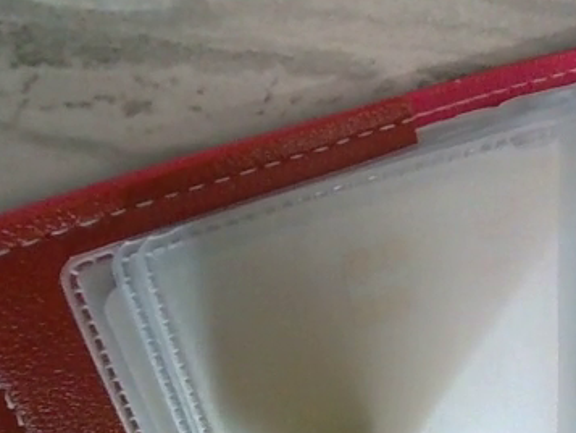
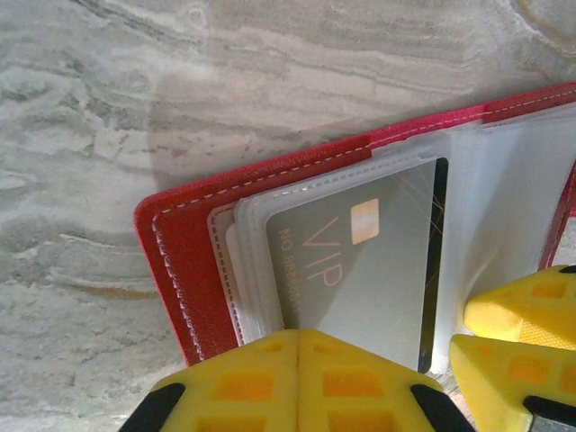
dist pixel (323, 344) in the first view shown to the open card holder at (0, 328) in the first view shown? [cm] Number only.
3.8

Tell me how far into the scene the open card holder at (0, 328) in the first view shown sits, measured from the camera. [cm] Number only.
7.4

